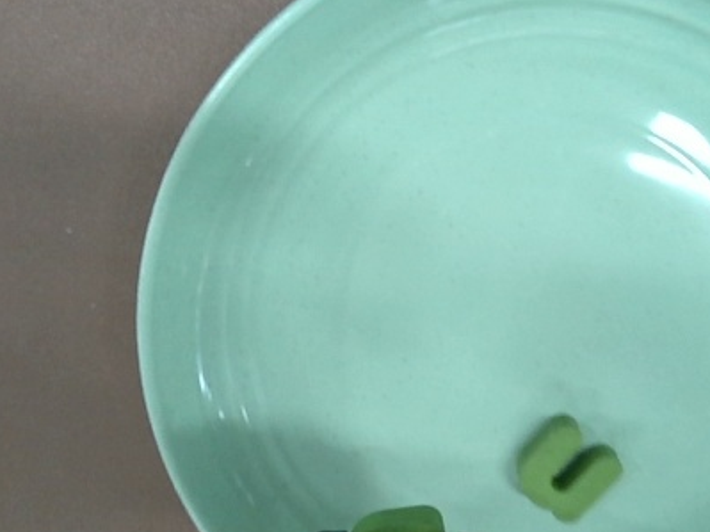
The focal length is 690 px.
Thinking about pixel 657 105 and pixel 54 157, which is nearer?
pixel 657 105

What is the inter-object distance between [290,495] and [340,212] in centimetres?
8.0

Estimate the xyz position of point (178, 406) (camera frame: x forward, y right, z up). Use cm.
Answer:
(18.0, -4.4, -3.6)

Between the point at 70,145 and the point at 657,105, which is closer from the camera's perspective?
the point at 657,105

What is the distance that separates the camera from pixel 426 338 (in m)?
0.184

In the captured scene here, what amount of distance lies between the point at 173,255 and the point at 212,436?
5.0 cm

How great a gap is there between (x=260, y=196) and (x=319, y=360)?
46 mm

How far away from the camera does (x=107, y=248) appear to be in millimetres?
201

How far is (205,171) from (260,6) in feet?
0.153

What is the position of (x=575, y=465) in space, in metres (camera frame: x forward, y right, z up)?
(0.180, 0.060, -0.055)

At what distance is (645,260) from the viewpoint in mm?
171

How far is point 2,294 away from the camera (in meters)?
0.209

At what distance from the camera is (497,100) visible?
0.170 meters

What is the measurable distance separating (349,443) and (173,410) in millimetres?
48

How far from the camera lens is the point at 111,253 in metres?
0.201

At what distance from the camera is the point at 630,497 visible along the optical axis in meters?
0.181

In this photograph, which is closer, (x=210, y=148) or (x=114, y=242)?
(x=210, y=148)

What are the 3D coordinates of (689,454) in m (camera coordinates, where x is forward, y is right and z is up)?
(0.177, 0.092, -0.052)

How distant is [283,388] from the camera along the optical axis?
0.629ft

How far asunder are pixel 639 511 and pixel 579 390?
41mm

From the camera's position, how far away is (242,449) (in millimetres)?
189
